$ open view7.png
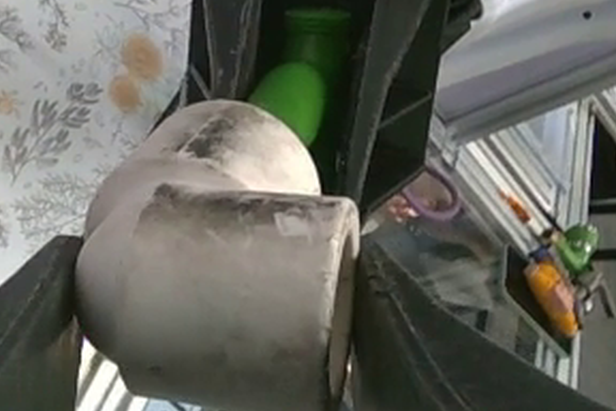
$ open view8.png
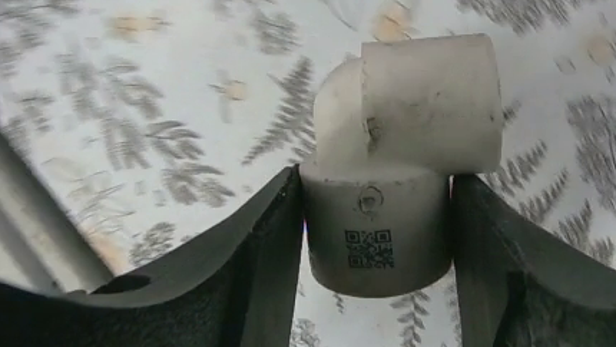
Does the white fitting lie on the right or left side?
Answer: right
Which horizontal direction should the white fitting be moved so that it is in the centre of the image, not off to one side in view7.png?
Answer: right
